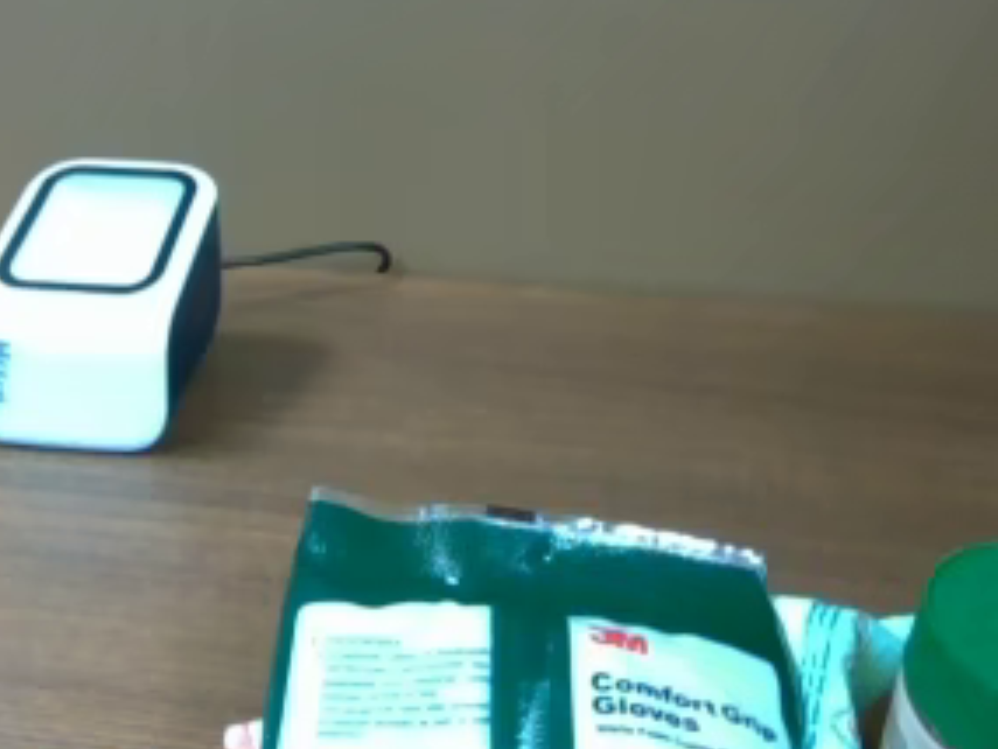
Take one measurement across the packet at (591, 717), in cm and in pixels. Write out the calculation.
Physical span ≈ 13.6 cm
Endpoints: (267, 717), (803, 717)
Apparent span = 803 - 267 = 536 px
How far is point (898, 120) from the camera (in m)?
0.579
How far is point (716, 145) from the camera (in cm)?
59.5
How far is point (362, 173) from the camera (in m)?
0.623
